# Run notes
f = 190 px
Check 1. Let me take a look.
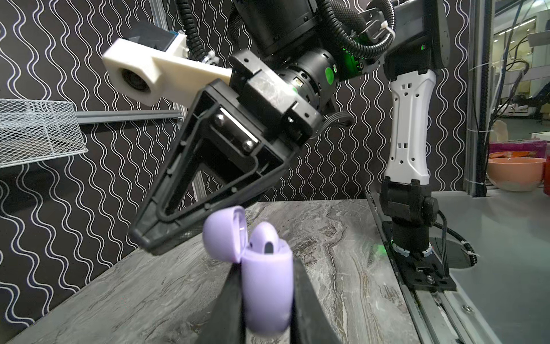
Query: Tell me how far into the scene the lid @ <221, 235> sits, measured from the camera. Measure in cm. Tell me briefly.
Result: The depth of the lid @ <221, 235> is 7.6 cm.
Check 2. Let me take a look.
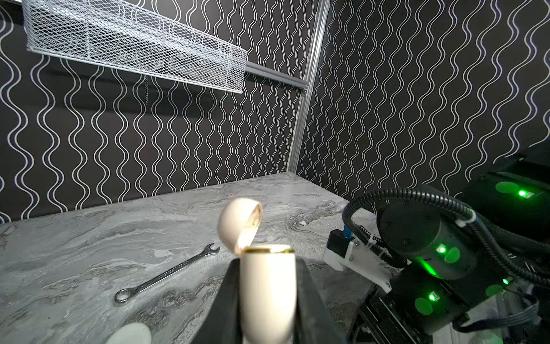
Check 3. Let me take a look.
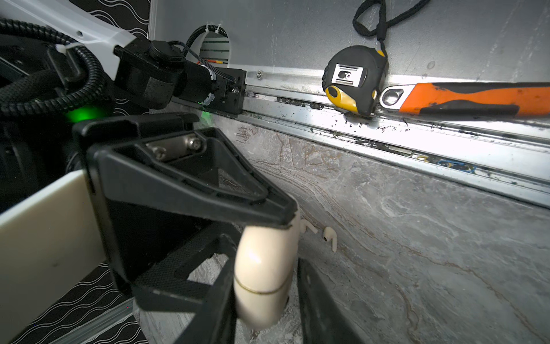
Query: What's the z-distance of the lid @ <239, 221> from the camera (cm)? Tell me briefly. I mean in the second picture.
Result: The depth of the lid @ <239, 221> is 8.4 cm.
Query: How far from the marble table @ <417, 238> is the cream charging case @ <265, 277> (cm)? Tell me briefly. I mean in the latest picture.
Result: Going straight from the cream charging case @ <265, 277> to the marble table @ <417, 238> covers 21.5 cm.
